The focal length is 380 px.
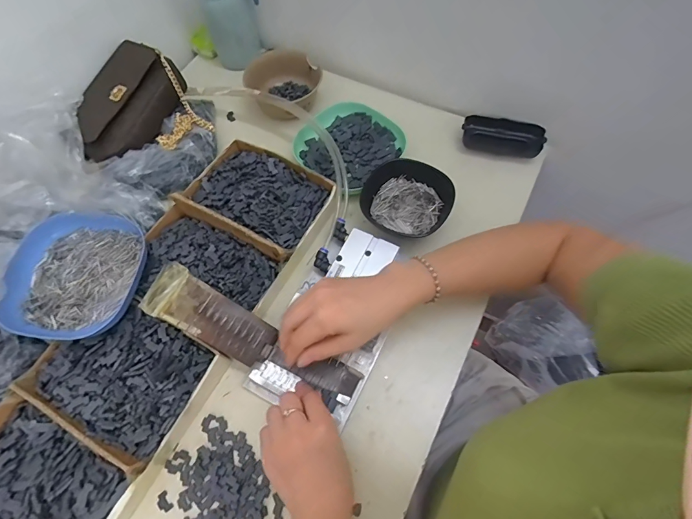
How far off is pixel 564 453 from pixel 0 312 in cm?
52.7

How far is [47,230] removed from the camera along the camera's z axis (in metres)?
0.427

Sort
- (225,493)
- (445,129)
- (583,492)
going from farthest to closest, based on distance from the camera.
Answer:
(445,129)
(225,493)
(583,492)

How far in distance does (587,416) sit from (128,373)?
413 millimetres

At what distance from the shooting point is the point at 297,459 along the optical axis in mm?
322

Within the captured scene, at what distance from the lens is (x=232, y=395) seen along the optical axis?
1.364ft

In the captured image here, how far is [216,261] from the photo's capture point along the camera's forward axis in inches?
17.90

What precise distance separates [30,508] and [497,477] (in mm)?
416

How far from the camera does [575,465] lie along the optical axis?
26.2cm

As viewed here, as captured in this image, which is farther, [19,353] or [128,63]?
[128,63]

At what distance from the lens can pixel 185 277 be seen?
0.382 meters

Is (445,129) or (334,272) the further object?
(445,129)

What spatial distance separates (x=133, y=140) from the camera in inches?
20.11

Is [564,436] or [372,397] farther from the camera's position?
[372,397]

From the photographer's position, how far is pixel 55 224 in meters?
0.432

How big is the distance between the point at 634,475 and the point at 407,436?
0.203 meters

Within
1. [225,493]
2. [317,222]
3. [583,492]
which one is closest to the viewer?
[583,492]

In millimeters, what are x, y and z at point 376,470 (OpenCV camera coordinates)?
(31, 212, 381)

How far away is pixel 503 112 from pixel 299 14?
0.316 meters

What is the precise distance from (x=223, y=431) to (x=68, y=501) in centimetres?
14.4

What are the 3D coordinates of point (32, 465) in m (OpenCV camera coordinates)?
(-0.304, 0.200, 0.368)

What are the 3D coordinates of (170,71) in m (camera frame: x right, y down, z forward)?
(-0.240, -0.256, 0.517)

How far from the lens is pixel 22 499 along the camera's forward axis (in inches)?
13.94
